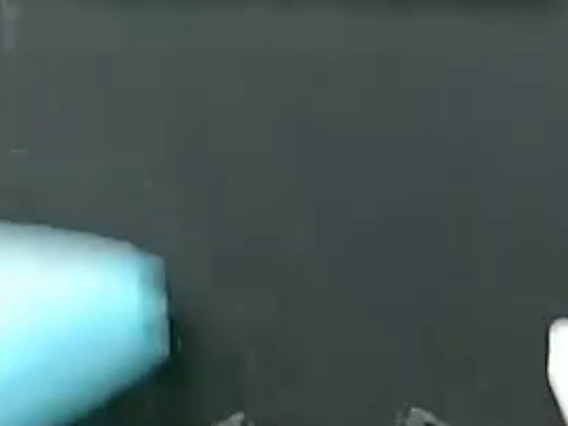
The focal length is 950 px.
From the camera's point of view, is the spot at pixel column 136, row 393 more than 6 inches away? Yes.
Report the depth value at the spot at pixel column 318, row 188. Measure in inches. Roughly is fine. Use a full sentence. The estimated depth of the spot at pixel column 318, row 188 from the camera is 14 inches.
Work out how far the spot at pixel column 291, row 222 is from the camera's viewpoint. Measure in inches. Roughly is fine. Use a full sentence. The spot at pixel column 291, row 222 is at a depth of 14 inches.
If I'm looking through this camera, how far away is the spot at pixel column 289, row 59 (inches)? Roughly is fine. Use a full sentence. From the look of it, the spot at pixel column 289, row 59 is 17 inches from the camera.
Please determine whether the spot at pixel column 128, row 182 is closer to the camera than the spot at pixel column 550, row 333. No.
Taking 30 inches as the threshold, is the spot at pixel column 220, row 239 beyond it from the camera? No.
